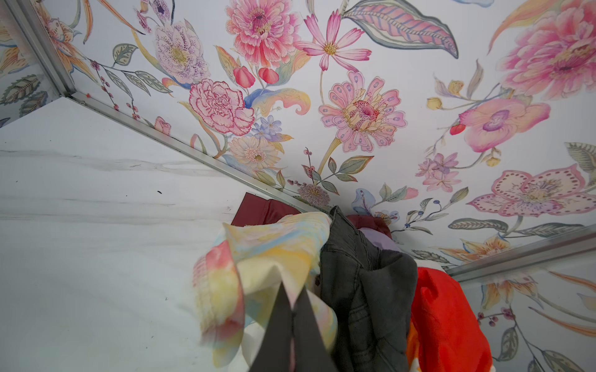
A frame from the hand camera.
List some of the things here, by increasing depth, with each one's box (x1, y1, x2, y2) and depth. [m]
1. maroon cloth: [231, 193, 300, 227], 0.518 m
2. lavender cloth: [359, 228, 402, 252], 0.525 m
3. maroon cloth: [346, 215, 392, 239], 0.559 m

